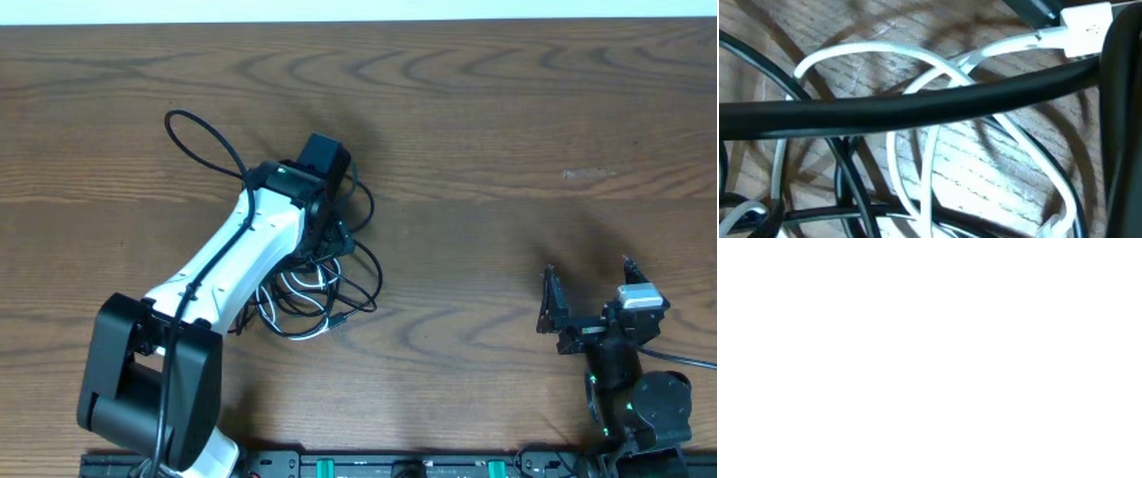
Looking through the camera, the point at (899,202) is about 16.8 centimeters away.
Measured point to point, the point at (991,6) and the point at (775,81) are 7.4 centimeters apart.
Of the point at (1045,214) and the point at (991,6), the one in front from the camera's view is the point at (991,6).
